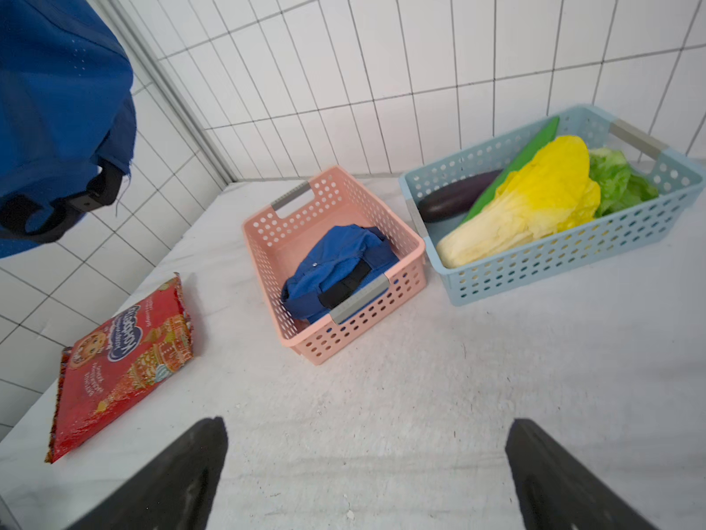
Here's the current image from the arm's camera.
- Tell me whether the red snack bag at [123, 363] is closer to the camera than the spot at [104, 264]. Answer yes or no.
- yes
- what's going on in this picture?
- a gripper is over a pale countertop with two plastic baskets, one with a blue cap and one with vegetables, plus a red snack package and more blue fabric at the top left.
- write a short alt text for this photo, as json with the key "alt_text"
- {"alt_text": "a pink basket holding a blue cap, a light blue basket of vegetables and a red snack bag on a pale counter"}
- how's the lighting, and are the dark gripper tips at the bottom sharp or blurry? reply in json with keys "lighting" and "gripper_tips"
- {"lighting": "bright and even", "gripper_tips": "blurry"}
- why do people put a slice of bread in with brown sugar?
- the bread gives the sugar some moisture, which keeps it soft.
